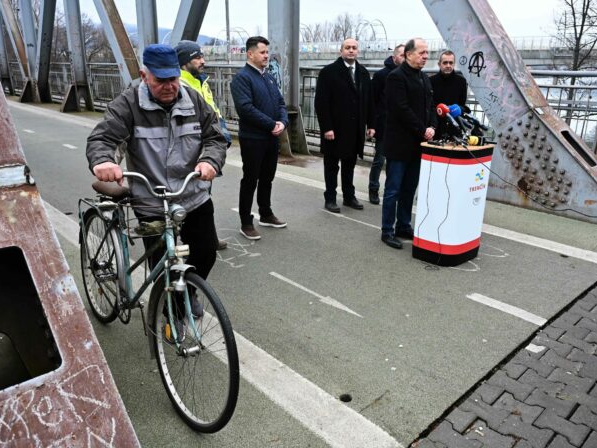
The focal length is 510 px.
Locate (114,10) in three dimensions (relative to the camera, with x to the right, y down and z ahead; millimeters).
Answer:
(-4547, -5278, 12583)

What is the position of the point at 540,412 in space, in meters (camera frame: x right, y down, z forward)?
(1.31, 1.02, 2.76)

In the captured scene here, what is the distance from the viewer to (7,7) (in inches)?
793

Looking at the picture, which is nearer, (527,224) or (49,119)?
(527,224)

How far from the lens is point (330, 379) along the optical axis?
119 inches

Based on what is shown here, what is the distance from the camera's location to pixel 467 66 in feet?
22.0

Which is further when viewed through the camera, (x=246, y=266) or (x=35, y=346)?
(x=246, y=266)

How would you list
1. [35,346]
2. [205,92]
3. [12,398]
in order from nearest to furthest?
[12,398] < [35,346] < [205,92]

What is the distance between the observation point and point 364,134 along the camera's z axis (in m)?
6.41

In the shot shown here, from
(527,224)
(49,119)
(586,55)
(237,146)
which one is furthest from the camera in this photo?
(586,55)

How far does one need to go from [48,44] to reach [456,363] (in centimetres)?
1885

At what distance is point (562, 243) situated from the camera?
5380mm

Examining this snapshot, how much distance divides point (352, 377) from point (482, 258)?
2466 mm

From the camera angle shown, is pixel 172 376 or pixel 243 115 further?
pixel 243 115

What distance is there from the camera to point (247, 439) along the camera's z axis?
2.55 meters

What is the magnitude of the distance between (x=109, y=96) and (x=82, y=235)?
15347mm

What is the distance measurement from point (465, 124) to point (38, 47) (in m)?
17.5

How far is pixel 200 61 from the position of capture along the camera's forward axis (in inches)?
176

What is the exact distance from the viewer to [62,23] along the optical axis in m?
47.7

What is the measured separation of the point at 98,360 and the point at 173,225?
2.47 ft

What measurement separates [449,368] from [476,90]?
183 inches

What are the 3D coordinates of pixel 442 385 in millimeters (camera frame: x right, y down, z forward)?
(845, 947, 2984)

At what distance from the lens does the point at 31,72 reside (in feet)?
63.2
